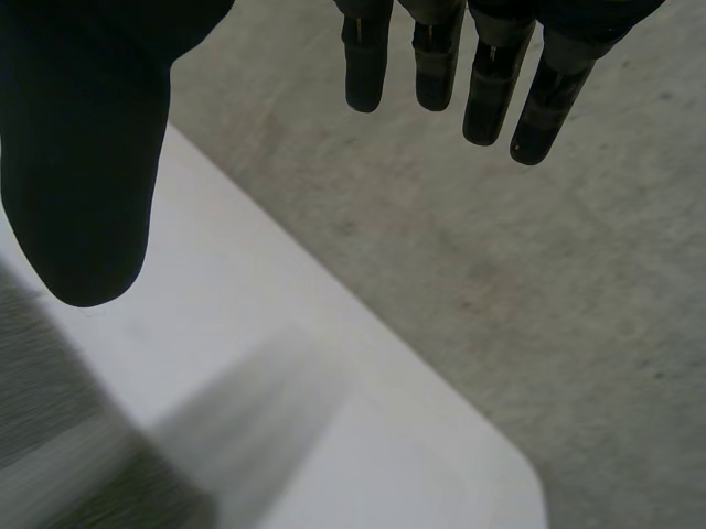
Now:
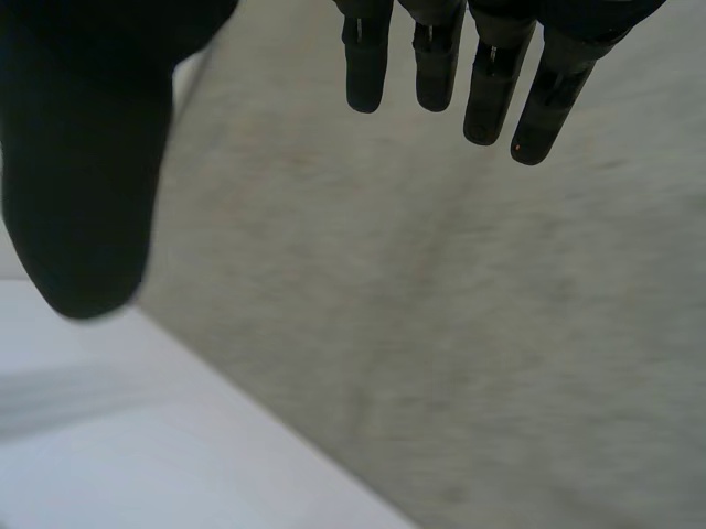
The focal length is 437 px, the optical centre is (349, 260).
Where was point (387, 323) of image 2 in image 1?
[312, 48]
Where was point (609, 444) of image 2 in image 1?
[495, 195]
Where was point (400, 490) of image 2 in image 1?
[298, 219]
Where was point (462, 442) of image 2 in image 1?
[363, 180]
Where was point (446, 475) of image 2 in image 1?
[341, 209]
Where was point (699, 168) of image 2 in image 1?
out of view
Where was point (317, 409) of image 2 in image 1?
[228, 134]
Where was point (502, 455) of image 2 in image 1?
[396, 195]
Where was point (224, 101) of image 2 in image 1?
out of view
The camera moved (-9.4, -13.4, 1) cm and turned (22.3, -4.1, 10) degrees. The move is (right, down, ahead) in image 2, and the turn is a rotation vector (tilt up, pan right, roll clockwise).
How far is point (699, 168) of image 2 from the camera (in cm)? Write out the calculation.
Same point in image 1: out of view, so can't triangulate
Depth ≈ 53.0 cm
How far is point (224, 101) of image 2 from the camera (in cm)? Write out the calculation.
Same point in image 1: out of view, so can't triangulate
Depth ≈ 83.3 cm
